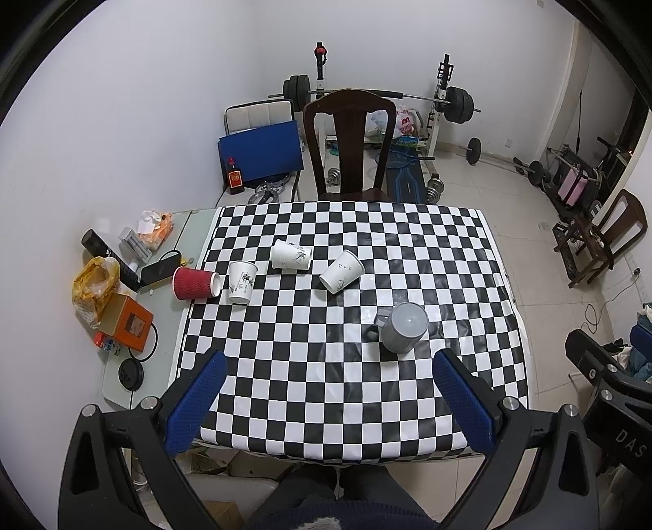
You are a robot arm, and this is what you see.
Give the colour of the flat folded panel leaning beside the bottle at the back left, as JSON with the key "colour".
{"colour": "blue"}
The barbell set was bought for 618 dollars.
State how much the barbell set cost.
The barbell set cost 618 dollars.
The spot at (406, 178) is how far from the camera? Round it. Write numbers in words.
Sixty-four inches
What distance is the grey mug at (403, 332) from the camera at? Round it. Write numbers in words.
Sixteen inches
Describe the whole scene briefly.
A table with a black and white checkered cloth holds several cups and a mug, with a cluttered side surface to its left. Behind it are a dark wooden chair and barbells in a white-walled room with a tiled floor. Two black gripper arms with blue pads reach in from the bottom of the view.
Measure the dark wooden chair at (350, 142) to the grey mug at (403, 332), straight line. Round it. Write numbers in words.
Thirty-five inches
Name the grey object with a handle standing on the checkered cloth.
A grey mug
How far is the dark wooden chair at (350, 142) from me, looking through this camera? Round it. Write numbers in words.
Thirty-nine inches
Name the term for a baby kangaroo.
A joey
